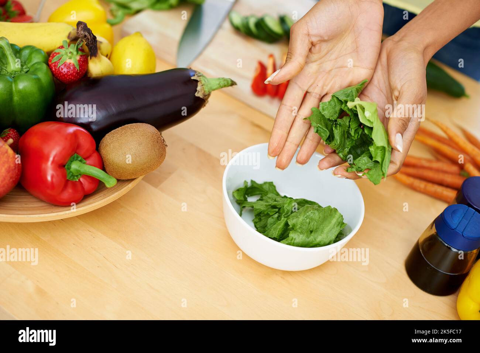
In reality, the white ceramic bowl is 15.1 centimetres wide.
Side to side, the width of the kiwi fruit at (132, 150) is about 5.3 centimetres.
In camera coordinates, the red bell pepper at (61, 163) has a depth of 62.0 centimetres.
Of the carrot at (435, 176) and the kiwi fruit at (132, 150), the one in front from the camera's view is the kiwi fruit.
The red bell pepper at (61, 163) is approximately 8.0 centimetres in width.
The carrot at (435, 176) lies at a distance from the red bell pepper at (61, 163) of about 43.9 centimetres.
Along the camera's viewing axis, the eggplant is 68.8 centimetres out.
